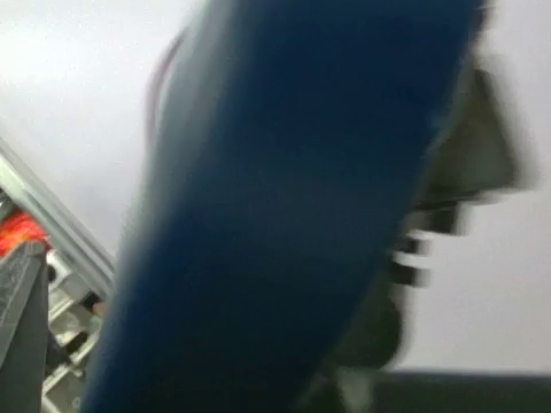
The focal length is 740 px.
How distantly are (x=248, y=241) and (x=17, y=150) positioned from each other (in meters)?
0.854

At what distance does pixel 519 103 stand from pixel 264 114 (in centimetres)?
62.9

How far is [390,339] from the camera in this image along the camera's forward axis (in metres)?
0.399

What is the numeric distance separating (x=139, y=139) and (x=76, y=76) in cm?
9.9

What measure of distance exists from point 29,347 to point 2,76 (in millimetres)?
796

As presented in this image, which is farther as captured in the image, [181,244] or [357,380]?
[181,244]

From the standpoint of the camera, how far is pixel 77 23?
758mm

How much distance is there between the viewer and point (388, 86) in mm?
54

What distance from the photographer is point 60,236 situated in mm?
848

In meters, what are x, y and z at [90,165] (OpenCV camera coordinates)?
(-0.209, -0.046, 0.822)

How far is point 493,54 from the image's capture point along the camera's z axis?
25.18 inches

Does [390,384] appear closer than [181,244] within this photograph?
Yes

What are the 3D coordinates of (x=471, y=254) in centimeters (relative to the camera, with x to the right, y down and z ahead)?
(16.6, 4.1, 71.4)

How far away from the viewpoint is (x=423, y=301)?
29.44 inches

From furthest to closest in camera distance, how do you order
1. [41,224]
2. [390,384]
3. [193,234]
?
[41,224]
[193,234]
[390,384]

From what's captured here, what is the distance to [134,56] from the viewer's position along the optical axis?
74.8 centimetres

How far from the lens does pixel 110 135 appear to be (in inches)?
31.36

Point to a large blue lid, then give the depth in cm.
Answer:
[299, 140], 5.5 cm
